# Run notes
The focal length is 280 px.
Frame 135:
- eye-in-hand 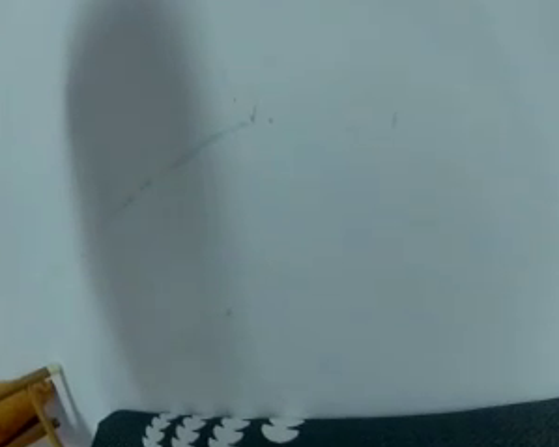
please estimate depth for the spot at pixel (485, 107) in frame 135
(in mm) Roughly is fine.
It's 186 millimetres away.
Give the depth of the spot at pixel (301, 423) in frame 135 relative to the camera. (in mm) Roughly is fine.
Looks like 232 millimetres.
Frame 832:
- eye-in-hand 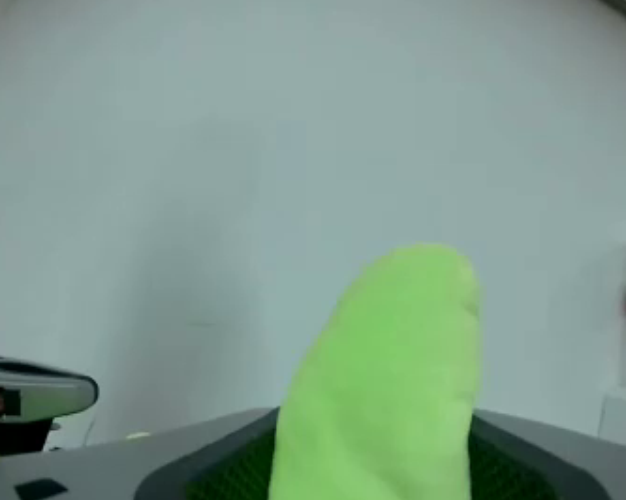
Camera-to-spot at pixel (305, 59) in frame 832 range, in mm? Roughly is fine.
Estimated at 673 millimetres.
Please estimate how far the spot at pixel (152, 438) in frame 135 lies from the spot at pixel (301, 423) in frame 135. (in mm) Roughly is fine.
Around 229 millimetres, point to point.
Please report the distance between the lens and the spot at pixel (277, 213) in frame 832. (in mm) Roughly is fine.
Close to 610 millimetres.
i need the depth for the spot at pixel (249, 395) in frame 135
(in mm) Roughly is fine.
273 millimetres, roughly.
